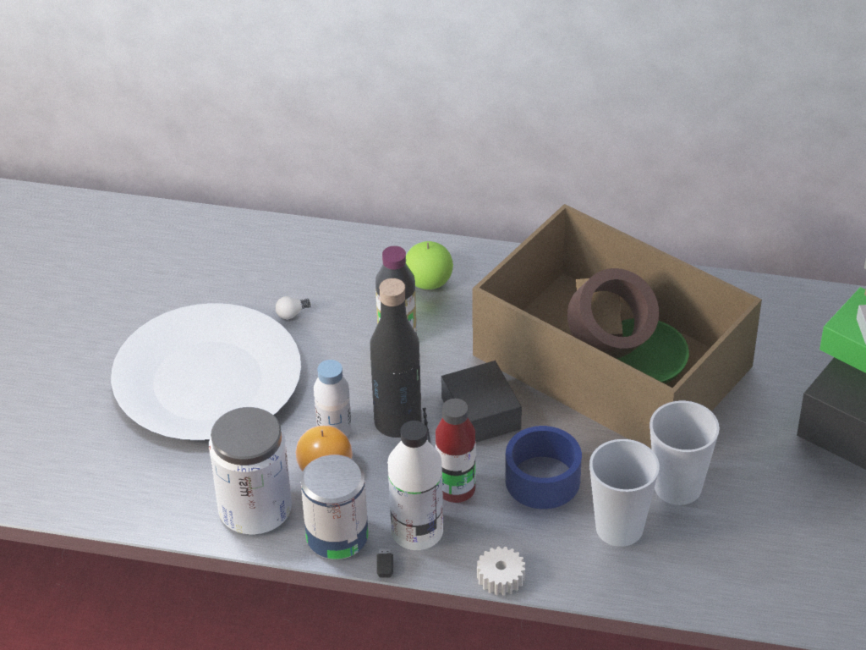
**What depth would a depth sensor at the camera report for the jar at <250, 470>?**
It's about 2.32 m away.

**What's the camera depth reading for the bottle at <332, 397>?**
2.45 m from the camera.

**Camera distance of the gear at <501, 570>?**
Around 2.33 m.

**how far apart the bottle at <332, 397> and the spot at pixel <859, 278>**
~0.91 m

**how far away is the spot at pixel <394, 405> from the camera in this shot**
It's 2.47 m away.

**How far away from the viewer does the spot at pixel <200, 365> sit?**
The depth is 2.60 m.

